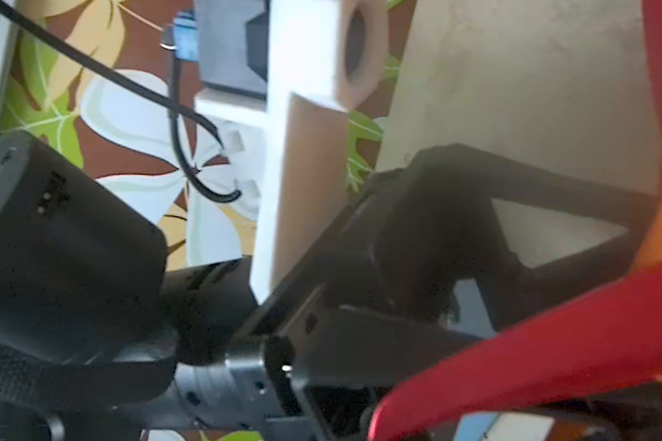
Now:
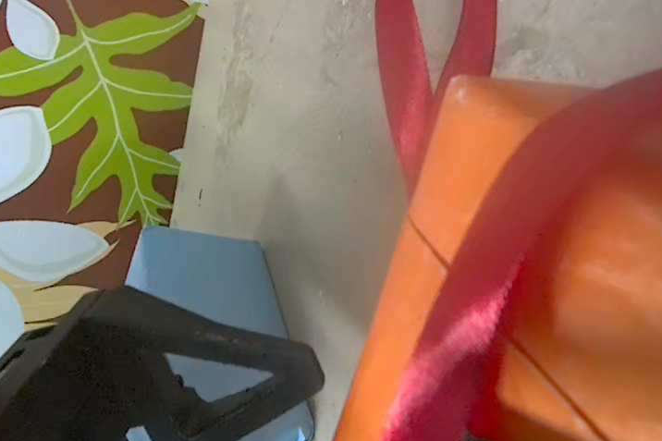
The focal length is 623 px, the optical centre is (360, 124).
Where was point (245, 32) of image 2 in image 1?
[463, 6]
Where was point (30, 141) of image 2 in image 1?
hidden
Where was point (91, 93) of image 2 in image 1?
hidden
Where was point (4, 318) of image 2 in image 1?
[226, 248]
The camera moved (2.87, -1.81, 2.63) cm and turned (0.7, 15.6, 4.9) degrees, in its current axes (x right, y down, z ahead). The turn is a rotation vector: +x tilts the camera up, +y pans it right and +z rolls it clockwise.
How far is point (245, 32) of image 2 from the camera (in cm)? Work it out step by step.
Same point in image 1: (463, 6)
Lens distortion: small, but non-square pixels can throw off triangulation
Depth by eye ≈ 50.7 cm
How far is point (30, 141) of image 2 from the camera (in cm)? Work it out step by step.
Same point in image 1: hidden, so can't triangulate
Depth by eye ≈ 62.2 cm
